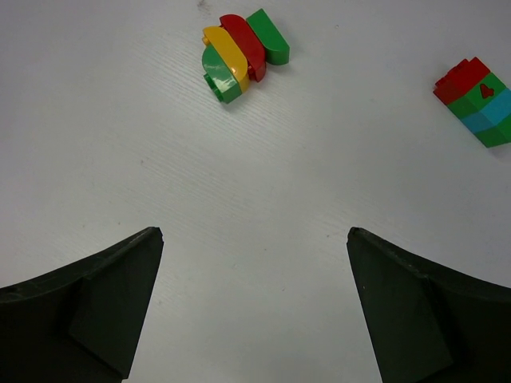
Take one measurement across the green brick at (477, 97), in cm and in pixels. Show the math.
Physical size ≈ 1.9 cm
Edge pixels: (471, 89), (484, 106)
Size in pixels = √((484 − 471)² + (106 − 89)²) = 21 px
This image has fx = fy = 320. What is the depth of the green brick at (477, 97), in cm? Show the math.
Distance = focal length × physical size / size in pixels = 320 × 1.9 / 21 = 29.0 cm
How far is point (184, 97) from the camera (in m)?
0.328
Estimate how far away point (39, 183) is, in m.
0.337
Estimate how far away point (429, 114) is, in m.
0.307
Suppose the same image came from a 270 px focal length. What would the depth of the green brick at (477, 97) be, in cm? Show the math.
Distance = focal length × physical size / size in pixels = 270 × 1.9 / 21 = 24.4 cm
